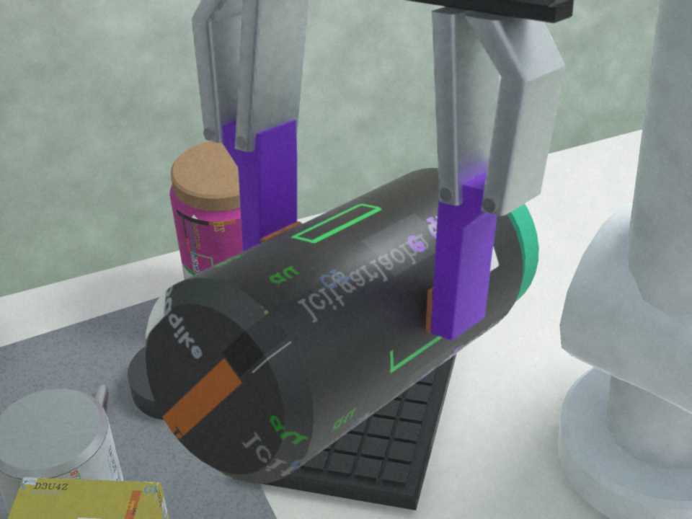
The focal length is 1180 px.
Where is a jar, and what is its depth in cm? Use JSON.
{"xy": [315, 329], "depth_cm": 34.6}
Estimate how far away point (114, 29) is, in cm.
118.6
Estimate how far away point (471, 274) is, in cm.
37.7
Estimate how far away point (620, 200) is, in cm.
105.2
